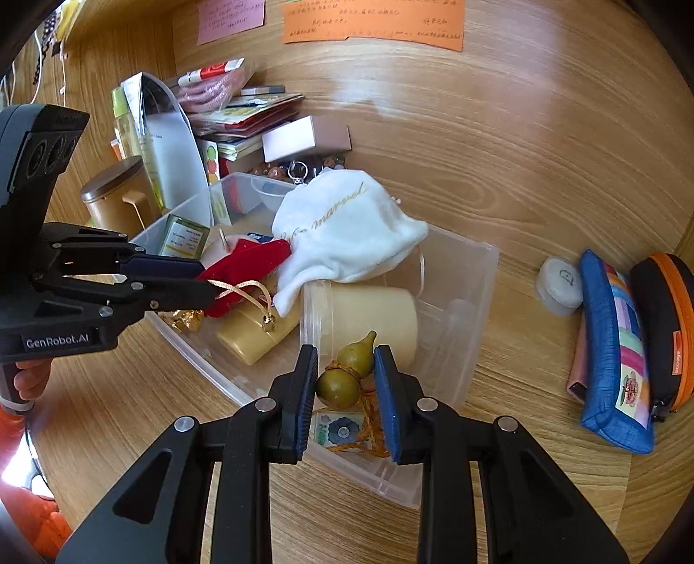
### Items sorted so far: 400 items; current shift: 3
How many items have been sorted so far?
So far, 400 items have been sorted.

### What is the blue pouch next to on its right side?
A black case with orange trim

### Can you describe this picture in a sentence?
Black gripper jaws reach over a clear plastic bin of small items on a wooden desk, with pouches to the right and a stack of papers and boxes behind.

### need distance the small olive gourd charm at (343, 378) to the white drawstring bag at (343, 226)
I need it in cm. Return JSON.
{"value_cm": 7.7}

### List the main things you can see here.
Clear bin, white cloth bag, red pouch, gourd charm, candle-like cylinders, blue pouch, black case, grippers

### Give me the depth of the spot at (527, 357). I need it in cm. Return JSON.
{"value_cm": 18.2}

